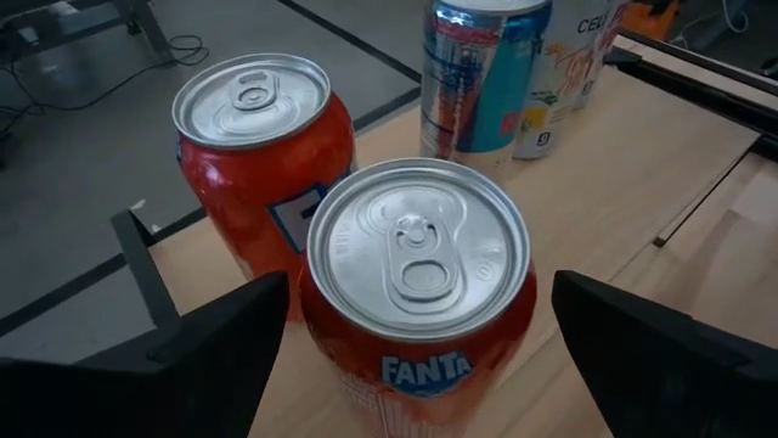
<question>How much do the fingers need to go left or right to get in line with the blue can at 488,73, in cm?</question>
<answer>Roughly 2.9 centimeters to the right for the blue can at 488,73.</answer>
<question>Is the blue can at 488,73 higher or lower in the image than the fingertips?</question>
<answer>The blue can at 488,73 is higher in the image.</answer>
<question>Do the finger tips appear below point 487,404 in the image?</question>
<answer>No.</answer>
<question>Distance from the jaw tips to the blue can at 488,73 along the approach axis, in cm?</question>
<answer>About 7.7 centimeters along the axis.</answer>
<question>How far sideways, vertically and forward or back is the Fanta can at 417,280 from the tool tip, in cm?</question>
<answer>Roughly 0.4 centimeters to the left, 1.3 centimeters up and 1.7 centimeters back.</answer>
